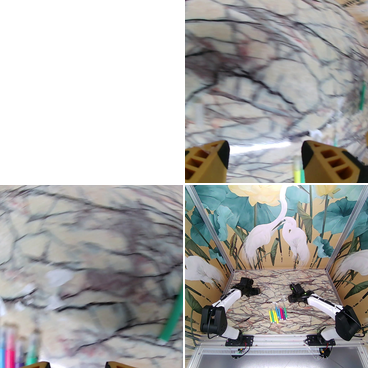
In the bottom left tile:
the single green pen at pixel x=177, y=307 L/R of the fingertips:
right
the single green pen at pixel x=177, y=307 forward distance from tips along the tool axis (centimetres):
7.1
